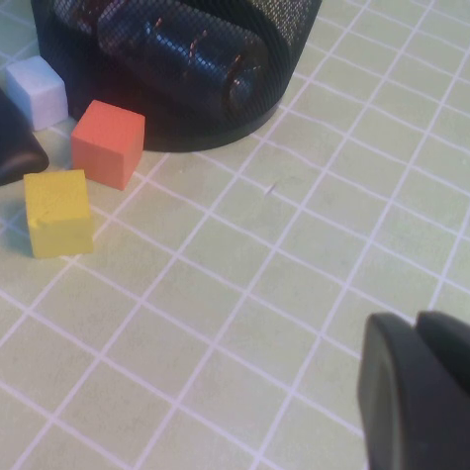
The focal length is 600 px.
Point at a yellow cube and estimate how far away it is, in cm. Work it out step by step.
Location: (57, 210)
Endpoints: (54, 172), (64, 256)
Span in the image = sqrt((64 - 54)^2 + (256 - 172)^2) = 85 px
Real span ≈ 5.0 cm
Distance from the camera = focal length * real span / span in the image = 600 * 5.0 / 85 = 35.3 cm
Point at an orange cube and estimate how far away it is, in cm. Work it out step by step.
Location: (107, 143)
Endpoints: (94, 180), (119, 108)
Span in the image = sqrt((119 - 94)^2 + (180 - 108)^2) = 76 px
Real span ≈ 4.9 cm
Distance from the camera = focal length * real span / span in the image = 600 * 4.9 / 76 = 38.7 cm
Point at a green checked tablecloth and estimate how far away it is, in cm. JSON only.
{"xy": [267, 298], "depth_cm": 36.0}
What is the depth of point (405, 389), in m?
0.083
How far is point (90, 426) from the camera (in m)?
0.307
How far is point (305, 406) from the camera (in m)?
0.324
